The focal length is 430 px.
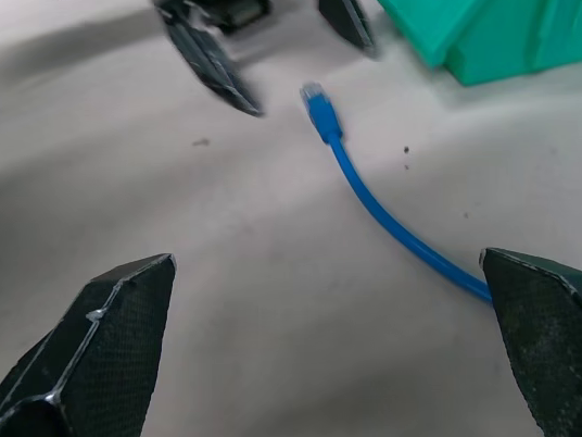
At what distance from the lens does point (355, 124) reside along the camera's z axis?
199 millimetres

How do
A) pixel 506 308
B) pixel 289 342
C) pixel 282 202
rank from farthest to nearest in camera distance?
pixel 282 202 → pixel 289 342 → pixel 506 308

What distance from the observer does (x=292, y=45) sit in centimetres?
26.0

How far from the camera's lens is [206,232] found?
168mm

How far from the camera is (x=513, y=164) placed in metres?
0.17

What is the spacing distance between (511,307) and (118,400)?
0.253ft

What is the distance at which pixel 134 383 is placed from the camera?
0.250 ft

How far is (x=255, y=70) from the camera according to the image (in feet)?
0.81

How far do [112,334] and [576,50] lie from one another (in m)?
0.22

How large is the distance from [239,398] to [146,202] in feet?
0.34

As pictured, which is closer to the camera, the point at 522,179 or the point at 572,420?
the point at 572,420

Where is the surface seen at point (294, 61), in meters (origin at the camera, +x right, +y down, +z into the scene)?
(0.002, -0.090, 0.246)

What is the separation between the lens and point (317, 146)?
0.19 meters

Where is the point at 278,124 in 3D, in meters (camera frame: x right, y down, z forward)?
(-0.006, -0.046, 0.208)

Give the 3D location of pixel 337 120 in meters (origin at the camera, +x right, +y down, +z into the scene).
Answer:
(0.021, -0.045, 0.195)

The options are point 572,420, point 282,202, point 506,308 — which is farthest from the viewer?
point 282,202

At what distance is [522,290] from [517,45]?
142 millimetres

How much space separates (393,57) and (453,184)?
0.10 m

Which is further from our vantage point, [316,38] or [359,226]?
[316,38]

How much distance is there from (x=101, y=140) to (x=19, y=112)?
85mm

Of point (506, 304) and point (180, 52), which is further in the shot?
point (180, 52)

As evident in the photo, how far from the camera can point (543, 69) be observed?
0.20 m

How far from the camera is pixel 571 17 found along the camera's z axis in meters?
0.18
